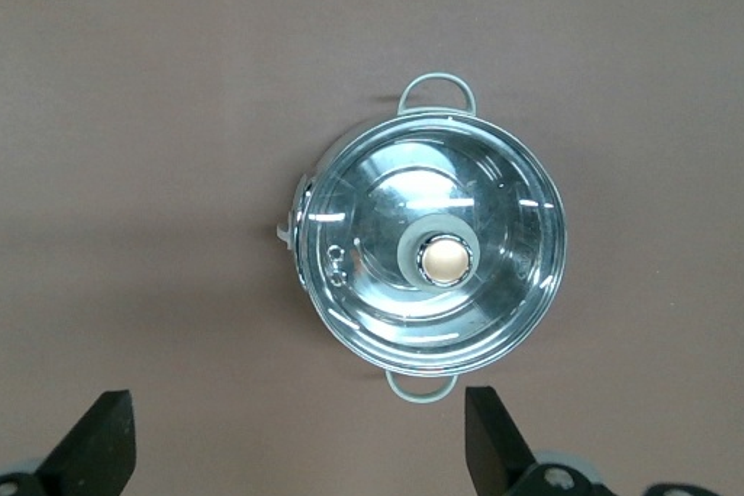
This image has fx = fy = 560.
the steel pot at (435, 257) - width: 24.0 cm.
